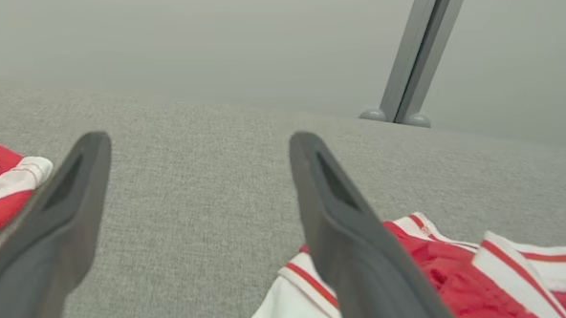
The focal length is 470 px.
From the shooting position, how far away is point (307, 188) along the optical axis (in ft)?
0.30

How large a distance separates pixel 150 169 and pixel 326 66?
45.3 centimetres

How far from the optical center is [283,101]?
73.5 cm

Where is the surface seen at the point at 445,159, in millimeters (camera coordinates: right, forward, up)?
(126, 394, 1)

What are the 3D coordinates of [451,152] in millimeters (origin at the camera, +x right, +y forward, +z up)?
(137, 411, 6)

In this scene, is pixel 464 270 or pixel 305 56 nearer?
pixel 464 270

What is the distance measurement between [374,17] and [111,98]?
0.42 metres

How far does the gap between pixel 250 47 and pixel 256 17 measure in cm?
4.6

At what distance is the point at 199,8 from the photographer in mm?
647

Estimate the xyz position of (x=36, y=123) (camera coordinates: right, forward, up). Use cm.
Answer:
(-18.7, 33.4, 2.6)

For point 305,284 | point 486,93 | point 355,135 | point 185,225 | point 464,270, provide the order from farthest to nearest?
point 486,93, point 355,135, point 185,225, point 305,284, point 464,270

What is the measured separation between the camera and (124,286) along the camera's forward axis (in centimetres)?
22.5

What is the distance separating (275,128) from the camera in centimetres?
39.3

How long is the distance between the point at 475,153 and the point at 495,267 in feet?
0.78

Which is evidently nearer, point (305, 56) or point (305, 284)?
point (305, 284)

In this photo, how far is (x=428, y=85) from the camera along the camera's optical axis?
73.8cm

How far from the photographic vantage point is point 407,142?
0.42 metres

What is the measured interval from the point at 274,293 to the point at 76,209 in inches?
6.54

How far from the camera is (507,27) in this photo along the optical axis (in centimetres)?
69.0

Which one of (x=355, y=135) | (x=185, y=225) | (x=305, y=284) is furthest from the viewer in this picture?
(x=355, y=135)

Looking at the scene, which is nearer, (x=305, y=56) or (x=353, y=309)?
(x=353, y=309)

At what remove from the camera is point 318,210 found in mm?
86

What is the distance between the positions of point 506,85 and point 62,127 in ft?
2.11
